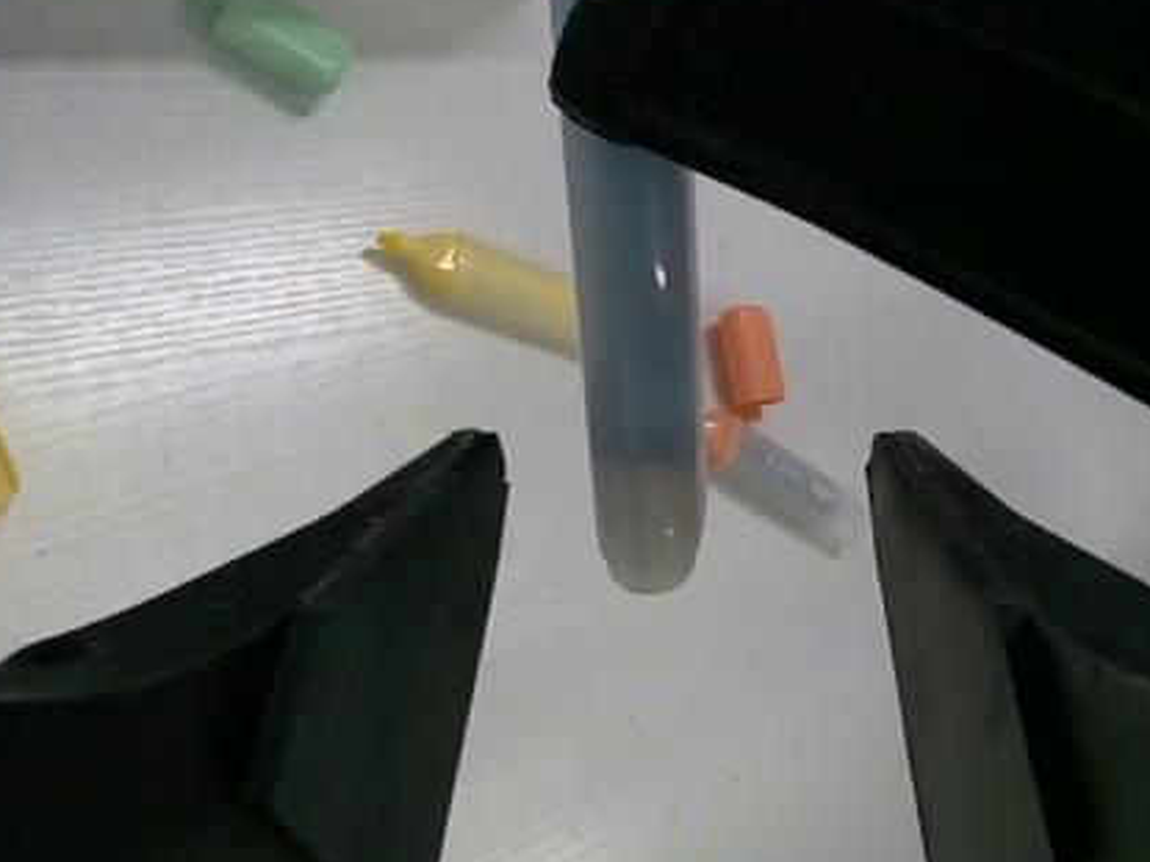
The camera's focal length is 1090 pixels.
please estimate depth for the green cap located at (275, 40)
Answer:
33.7 centimeters
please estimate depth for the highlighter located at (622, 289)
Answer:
12.7 centimeters
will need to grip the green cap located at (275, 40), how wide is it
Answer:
2.3 centimeters
